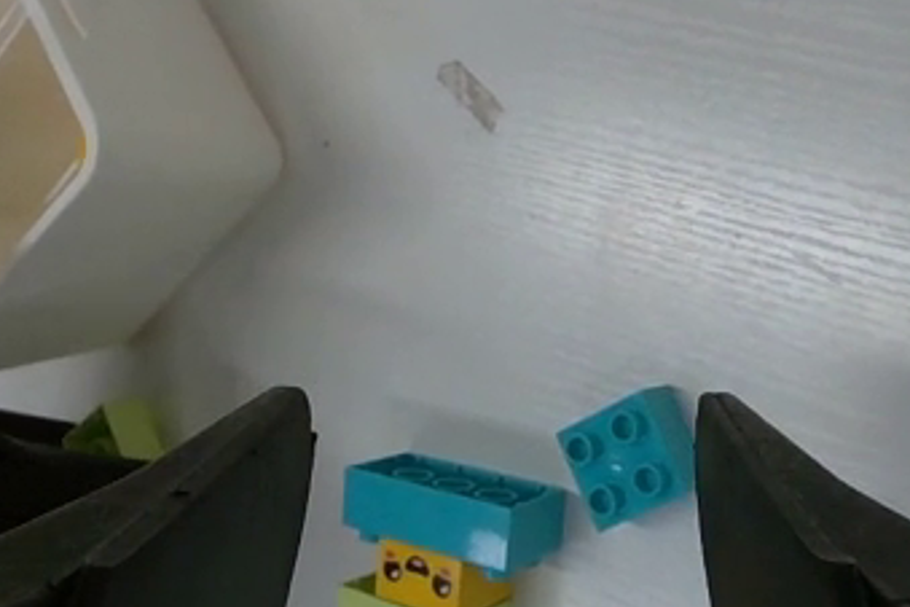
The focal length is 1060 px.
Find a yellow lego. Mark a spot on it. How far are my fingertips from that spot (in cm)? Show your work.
Where the fingertips would meet: pixel (497, 415), depth ≈ 14.9 cm
Yellow lego: pixel (422, 581), depth ≈ 32.1 cm
Ahead = object depth − fingertip depth = 32.1 − 14.9 = 17.2 cm
Right of the fingertips ≈ -3.0 cm
Down from the fingertips ≈ 7.3 cm
Total distance = √(ahead² + right² + down²) = √(17.2² + (-3.0)² + 7.3²) = 18.9 cm
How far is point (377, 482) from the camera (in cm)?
32.9
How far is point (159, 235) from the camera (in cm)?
36.6
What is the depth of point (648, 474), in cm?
29.6
